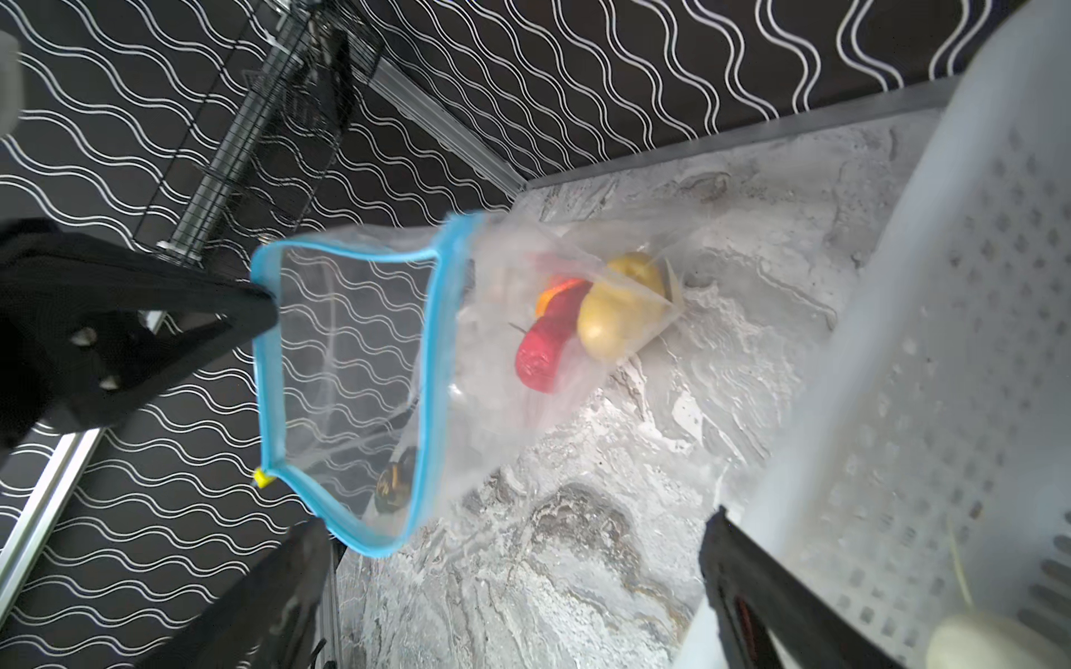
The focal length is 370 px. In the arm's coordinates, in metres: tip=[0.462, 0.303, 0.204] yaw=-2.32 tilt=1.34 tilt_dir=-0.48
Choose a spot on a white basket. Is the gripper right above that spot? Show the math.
White basket: at (927, 437)
Going straight down, the gripper lands at: (792, 614)
Error right in the picture: about 0.084 m
Error up in the picture: about 0.034 m
Picture right, in the arm's axes = (cos(yaw), sin(yaw)) = (cos(-2.32), sin(-2.32)) = (-0.681, -0.732)
Picture up, in the arm's axes = (-sin(yaw), cos(yaw)) = (0.732, -0.681)
Move = error right * picture right + error up * picture up = 0.084 * (-0.681, -0.732) + 0.034 * (0.732, -0.681) = (-0.032, -0.085) m
New position = tip + move = (0.462, 0.303) + (-0.032, -0.085) = (0.430, 0.218) m
Distance to move = sqrt((-0.032)^2 + (-0.085)^2) = 0.091 m
Lined up (within 0.02 m)? 0.091 >= 0.02, so no
